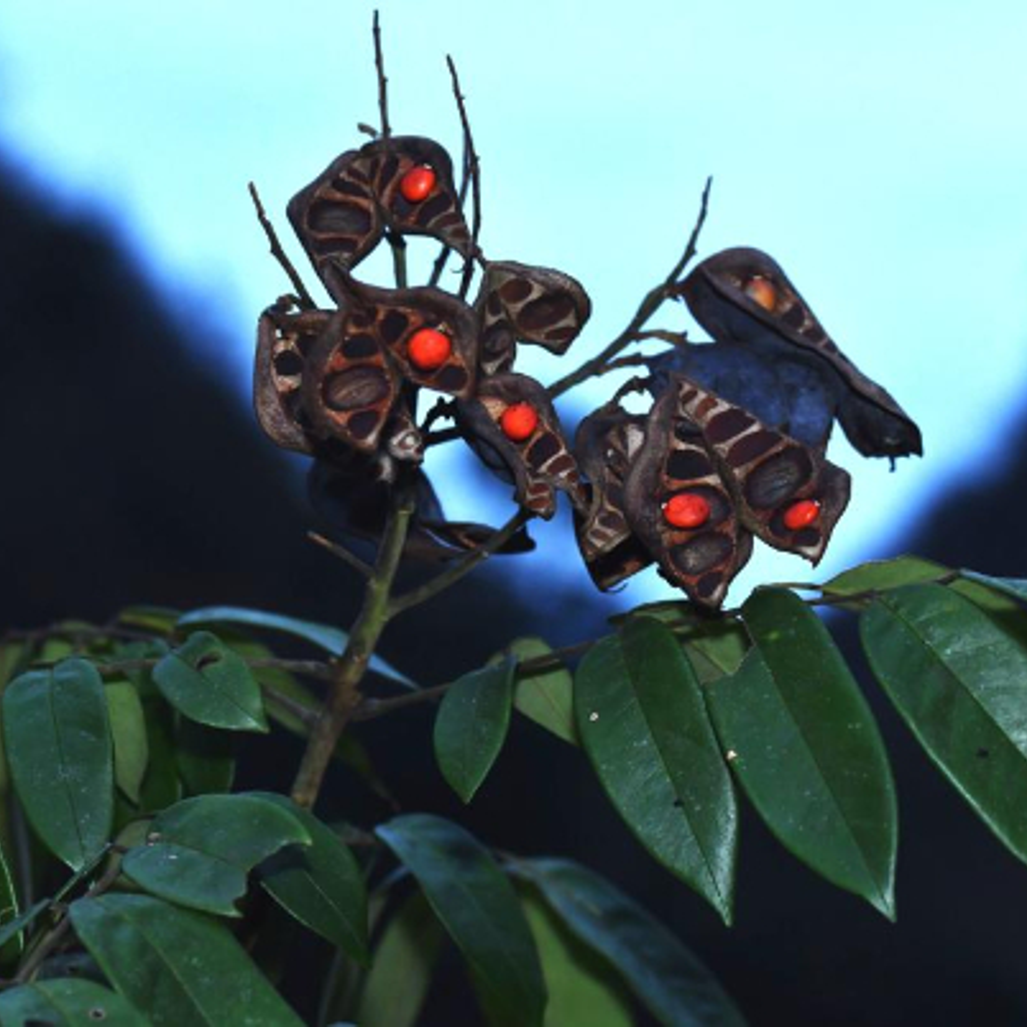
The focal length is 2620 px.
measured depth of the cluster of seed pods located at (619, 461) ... 58.3 cm
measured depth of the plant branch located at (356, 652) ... 62.3 cm
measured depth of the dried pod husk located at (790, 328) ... 60.7 cm
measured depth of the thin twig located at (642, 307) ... 62.2 cm
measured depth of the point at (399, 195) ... 61.6 cm
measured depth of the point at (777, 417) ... 59.6 cm
